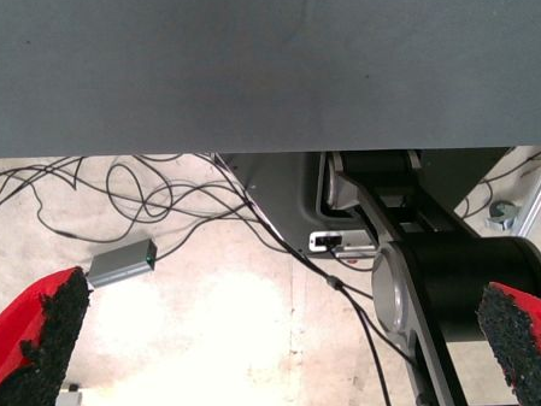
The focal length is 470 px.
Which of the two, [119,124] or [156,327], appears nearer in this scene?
[119,124]

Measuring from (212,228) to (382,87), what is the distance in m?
1.140

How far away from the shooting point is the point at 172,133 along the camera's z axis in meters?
0.233

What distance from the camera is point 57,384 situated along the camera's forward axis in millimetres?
80

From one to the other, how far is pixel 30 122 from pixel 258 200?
0.732 meters

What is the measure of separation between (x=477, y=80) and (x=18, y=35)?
8.46 inches

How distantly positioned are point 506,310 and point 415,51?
15.6 cm

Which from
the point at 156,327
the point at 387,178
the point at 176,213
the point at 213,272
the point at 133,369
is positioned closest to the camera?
the point at 387,178

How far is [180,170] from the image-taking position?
1.225m

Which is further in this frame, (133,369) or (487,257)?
(133,369)

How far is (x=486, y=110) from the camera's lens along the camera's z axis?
24.1 centimetres

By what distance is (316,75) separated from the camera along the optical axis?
221 millimetres

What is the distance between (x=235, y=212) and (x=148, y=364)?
0.787 m

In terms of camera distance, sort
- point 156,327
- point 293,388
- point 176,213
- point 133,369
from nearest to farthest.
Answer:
point 176,213
point 156,327
point 133,369
point 293,388

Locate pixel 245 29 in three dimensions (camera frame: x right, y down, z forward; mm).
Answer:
(-11, -77, 204)

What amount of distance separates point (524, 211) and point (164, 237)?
100.0 centimetres

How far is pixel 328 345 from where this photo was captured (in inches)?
66.99

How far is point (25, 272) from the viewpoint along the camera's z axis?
1405 millimetres

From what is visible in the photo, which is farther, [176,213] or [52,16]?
[176,213]

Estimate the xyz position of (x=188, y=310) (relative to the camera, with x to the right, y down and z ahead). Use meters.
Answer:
(-0.271, 0.352, 1.547)

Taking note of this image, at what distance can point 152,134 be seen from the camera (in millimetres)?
233

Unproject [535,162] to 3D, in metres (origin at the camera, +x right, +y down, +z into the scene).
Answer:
(0.706, -0.111, 1.283)

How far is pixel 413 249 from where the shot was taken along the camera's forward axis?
56.0 centimetres
